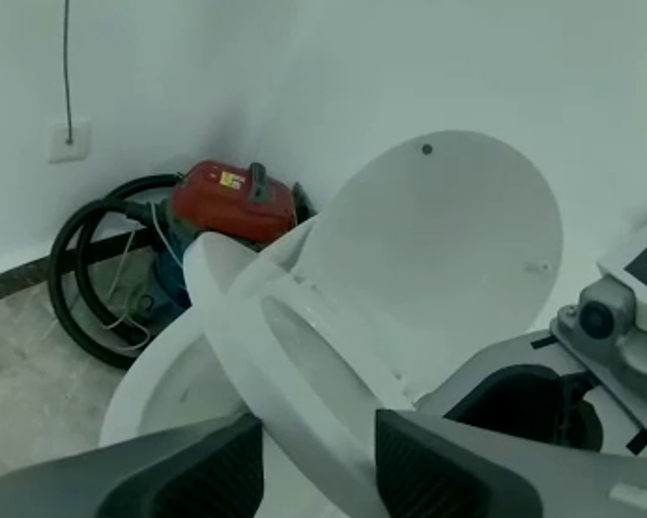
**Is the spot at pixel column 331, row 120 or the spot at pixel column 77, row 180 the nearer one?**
spot at pixel column 77, row 180

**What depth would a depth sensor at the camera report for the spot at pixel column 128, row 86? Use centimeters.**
48.2

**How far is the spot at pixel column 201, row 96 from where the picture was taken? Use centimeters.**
65.4

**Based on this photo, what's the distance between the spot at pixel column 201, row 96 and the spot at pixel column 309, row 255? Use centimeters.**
53.8

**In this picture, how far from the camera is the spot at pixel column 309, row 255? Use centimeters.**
49.3

